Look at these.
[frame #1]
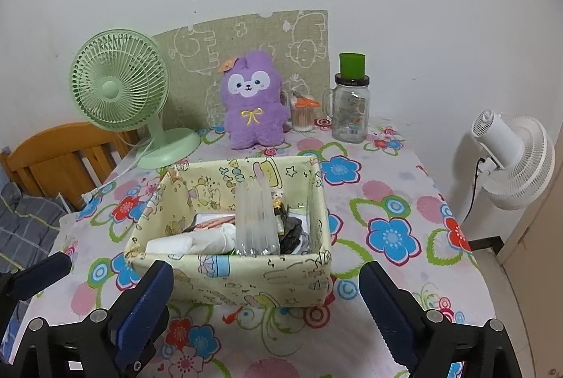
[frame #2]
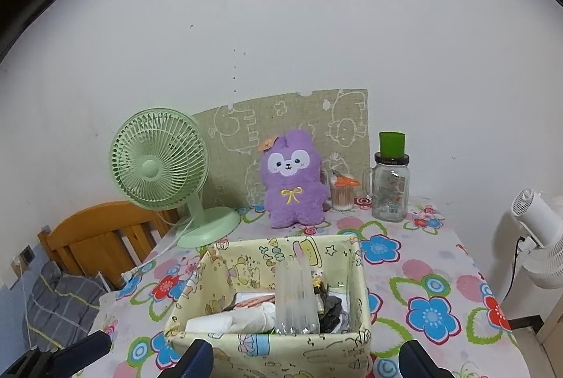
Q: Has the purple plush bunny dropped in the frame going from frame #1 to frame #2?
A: Yes
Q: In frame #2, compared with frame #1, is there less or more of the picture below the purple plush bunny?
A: Less
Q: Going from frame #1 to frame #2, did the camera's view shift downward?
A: No
